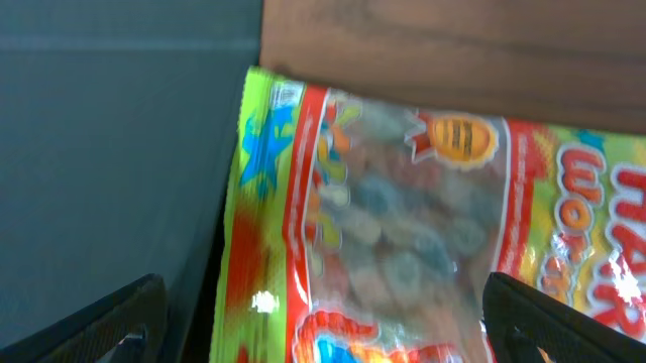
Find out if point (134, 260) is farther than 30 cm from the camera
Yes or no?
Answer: No.
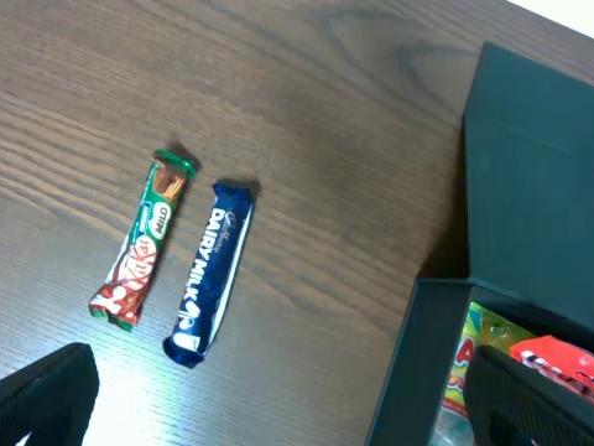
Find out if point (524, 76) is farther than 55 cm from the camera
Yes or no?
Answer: No.
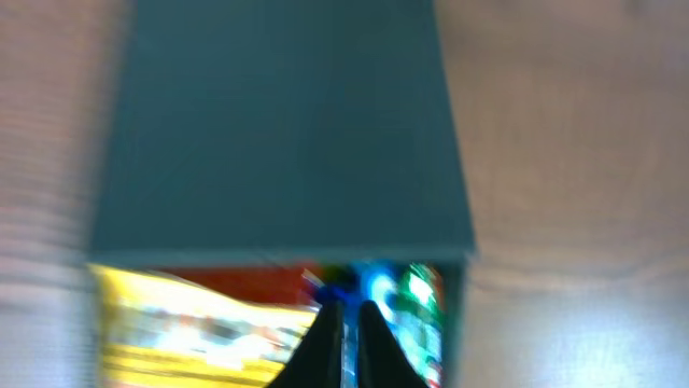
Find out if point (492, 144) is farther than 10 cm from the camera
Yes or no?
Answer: Yes.
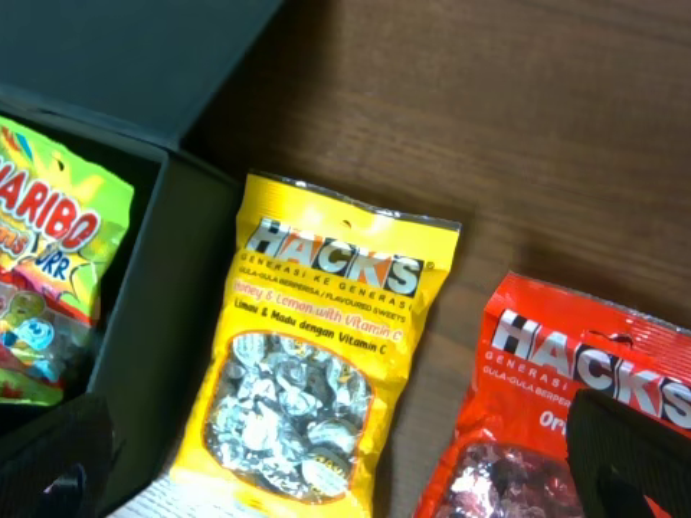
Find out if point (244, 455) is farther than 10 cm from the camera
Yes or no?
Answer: Yes.
